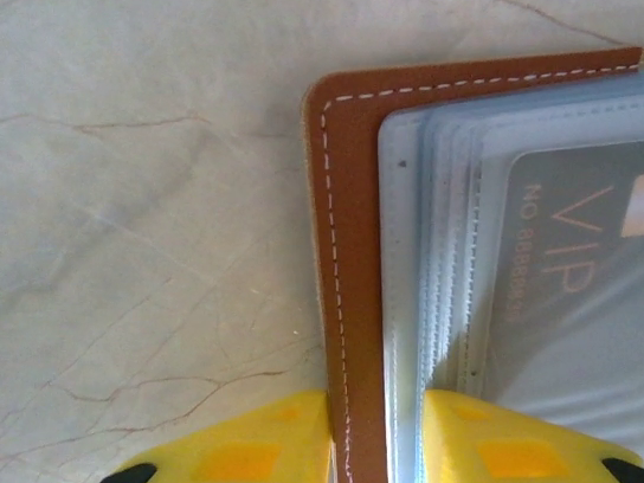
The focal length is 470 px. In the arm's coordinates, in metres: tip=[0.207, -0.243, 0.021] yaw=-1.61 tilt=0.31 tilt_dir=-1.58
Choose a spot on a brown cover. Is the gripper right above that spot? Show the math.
Brown cover: at (348, 104)
Spot straight below the gripper: (376, 413)
Offset right in the image ≈ -0.003 m
Offset up in the image ≈ 0.060 m
Image right, in the arm's axes = (cos(yaw), sin(yaw)) = (cos(-1.61), sin(-1.61)) = (-0.039, -0.999)
Image up, in the arm's axes = (-sin(yaw), cos(yaw)) = (0.999, -0.039)
Move = offset right × image right + offset up × image up = -0.003 × (-0.039, -0.999) + 0.060 × (0.999, -0.039) = (0.060, 0.001) m
Goal = tip + move = (0.207, -0.243) + (0.060, 0.001) = (0.267, -0.242) m
Distance to move = √(0.060² + 0.001²) = 0.060 m
Lined up (within 0.02 m)? 0.060 ≥ 0.02, so no
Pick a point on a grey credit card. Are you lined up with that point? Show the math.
Grey credit card: at (622, 234)
Spot straight below the gripper: (376, 413)
Offset right in the image ≈ 0.045 m
Offset up in the image ≈ 0.036 m
Image right, in the arm's axes = (cos(yaw), sin(yaw)) = (cos(-1.61), sin(-1.61)) = (-0.039, -0.999)
Image up, in the arm's axes = (-sin(yaw), cos(yaw)) = (0.999, -0.039)
Move = offset right × image right + offset up × image up = 0.045 × (-0.039, -0.999) + 0.036 × (0.999, -0.039) = (0.034, -0.046) m
Goal = tip + move = (0.207, -0.243) + (0.034, -0.046) = (0.241, -0.289) m
Distance to move = √(0.034² + (-0.046)²) = 0.057 m
Lined up (within 0.02 m)? 0.057 ≥ 0.02, so no
